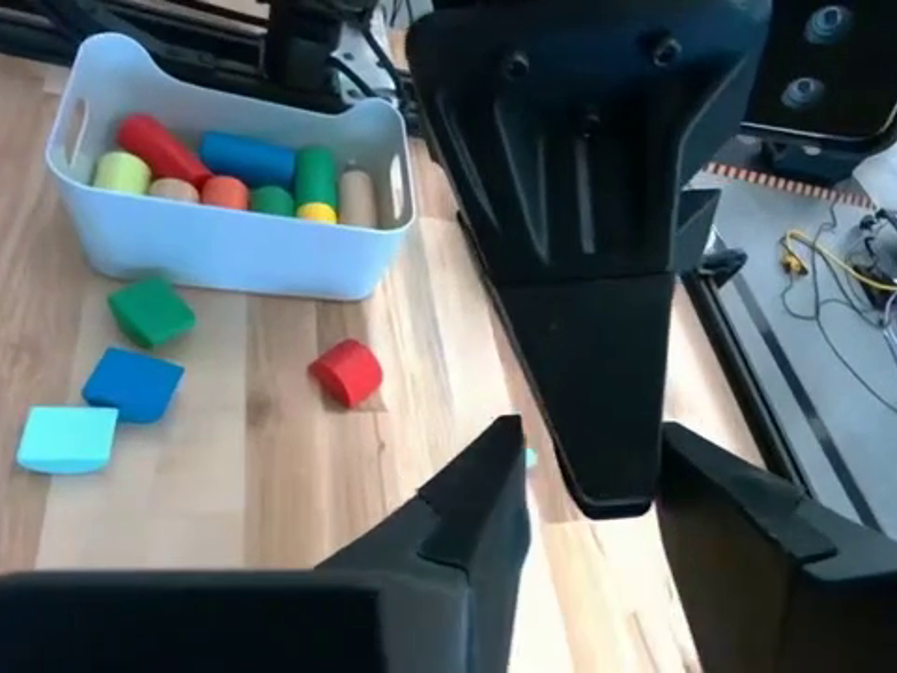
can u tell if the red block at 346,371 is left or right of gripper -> Left
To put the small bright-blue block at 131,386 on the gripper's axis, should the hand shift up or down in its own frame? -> Down
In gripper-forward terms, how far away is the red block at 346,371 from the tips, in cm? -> 25.0 centimeters
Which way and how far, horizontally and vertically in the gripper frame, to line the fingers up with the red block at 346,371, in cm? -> Left: 12.5 centimeters / down: 9.5 centimeters
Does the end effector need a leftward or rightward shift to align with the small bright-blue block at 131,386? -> Left
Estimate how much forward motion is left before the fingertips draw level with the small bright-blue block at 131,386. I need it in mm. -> 192 millimeters
